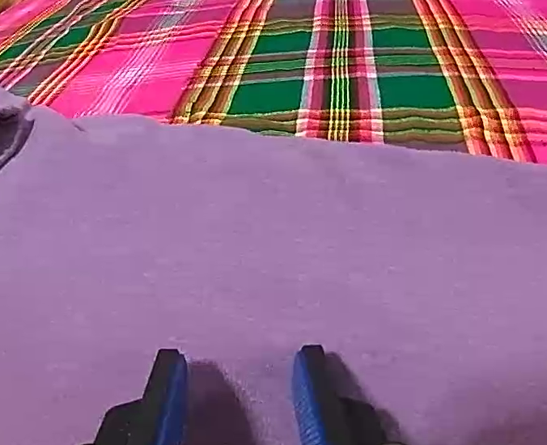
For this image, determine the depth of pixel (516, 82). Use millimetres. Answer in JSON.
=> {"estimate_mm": 239}
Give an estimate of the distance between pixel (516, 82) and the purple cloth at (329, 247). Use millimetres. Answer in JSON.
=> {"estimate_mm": 167}
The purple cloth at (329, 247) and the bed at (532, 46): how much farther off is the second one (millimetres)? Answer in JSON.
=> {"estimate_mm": 118}
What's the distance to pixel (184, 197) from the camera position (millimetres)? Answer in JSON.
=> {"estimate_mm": 178}
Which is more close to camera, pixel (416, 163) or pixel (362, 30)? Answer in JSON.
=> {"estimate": "pixel (416, 163)"}
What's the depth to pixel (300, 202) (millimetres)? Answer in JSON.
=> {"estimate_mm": 168}
